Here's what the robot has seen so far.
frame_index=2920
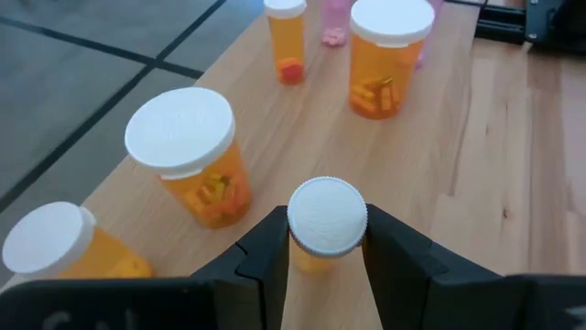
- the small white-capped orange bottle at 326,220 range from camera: 9 centimetres
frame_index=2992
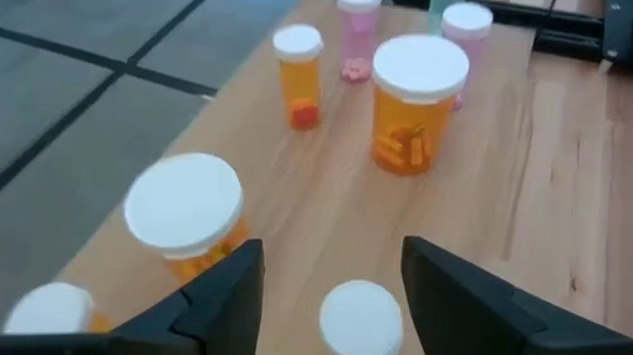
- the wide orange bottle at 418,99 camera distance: 19 centimetres
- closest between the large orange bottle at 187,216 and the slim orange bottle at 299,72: the large orange bottle
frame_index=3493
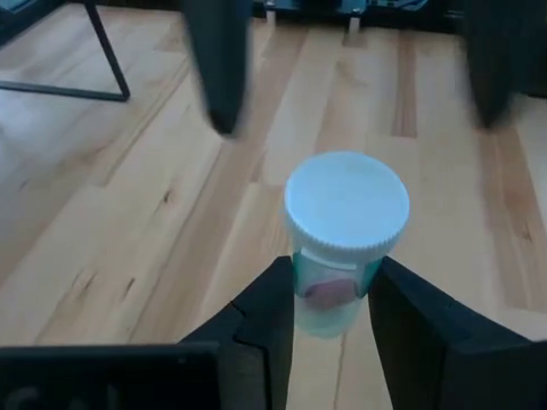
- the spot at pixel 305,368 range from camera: 20 centimetres
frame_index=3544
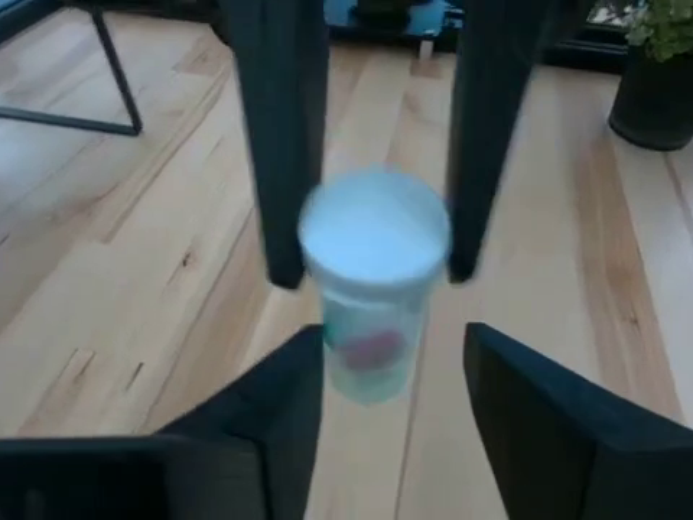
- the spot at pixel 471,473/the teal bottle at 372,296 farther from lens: the spot at pixel 471,473
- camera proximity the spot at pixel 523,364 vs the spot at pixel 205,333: the spot at pixel 523,364
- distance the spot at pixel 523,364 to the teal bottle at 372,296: 3 centimetres
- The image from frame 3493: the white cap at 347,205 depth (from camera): 8 centimetres
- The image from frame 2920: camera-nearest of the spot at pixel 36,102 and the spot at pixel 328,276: the spot at pixel 328,276
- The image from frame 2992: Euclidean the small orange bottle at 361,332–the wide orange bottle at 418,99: 11 centimetres
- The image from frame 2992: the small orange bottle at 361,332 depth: 13 centimetres
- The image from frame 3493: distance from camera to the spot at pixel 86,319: 23 centimetres
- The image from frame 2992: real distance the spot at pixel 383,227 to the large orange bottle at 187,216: 11 centimetres
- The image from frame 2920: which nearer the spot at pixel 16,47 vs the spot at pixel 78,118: the spot at pixel 78,118
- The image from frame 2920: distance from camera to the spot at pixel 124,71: 184 centimetres
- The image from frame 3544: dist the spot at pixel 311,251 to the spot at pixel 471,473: 17 centimetres
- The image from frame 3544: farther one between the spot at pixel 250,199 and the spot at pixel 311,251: the spot at pixel 250,199
